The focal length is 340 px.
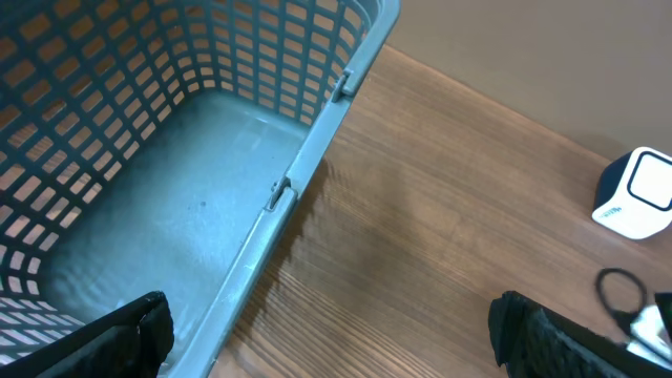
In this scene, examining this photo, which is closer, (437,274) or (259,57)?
(259,57)

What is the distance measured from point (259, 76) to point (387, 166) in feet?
0.804

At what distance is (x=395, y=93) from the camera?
0.646m

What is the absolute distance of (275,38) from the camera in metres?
0.450

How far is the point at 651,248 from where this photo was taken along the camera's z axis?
563 millimetres

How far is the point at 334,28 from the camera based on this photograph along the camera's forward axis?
0.375 metres

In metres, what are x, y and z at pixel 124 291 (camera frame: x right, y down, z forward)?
(-0.260, 0.125, 0.413)

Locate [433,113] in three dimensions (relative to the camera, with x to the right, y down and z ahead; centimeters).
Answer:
(17.9, -14.2, 63.6)

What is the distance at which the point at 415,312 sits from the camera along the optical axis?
0.460 m

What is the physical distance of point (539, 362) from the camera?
0.080m

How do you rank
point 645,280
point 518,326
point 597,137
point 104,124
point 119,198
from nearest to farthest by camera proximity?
point 518,326
point 104,124
point 119,198
point 645,280
point 597,137

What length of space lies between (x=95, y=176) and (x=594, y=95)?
2.547 ft

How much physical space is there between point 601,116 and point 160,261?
74.6 cm

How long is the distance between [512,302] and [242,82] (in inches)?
20.54

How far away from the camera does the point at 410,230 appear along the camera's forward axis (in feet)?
1.693

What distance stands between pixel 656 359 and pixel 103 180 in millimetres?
683

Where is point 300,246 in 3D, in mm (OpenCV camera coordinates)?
(-51, 80, 481)

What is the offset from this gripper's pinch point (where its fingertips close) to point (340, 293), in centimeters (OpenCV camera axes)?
(0.6, 10.6, 36.2)

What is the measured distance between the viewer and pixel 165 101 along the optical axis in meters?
0.493

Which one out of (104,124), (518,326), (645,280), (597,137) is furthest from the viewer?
(597,137)

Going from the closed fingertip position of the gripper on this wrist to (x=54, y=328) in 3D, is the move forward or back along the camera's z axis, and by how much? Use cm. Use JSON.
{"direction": "forward", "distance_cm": 22.1}

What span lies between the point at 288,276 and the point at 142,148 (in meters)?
0.282

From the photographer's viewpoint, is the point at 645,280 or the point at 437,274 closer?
the point at 437,274

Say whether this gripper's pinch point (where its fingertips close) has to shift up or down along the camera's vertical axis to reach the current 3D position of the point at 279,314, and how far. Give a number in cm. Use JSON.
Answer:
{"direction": "down", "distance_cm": 12.6}

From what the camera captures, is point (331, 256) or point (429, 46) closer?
point (331, 256)

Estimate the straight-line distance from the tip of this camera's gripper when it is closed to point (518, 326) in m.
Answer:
0.048

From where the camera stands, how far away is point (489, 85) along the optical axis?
0.660 metres
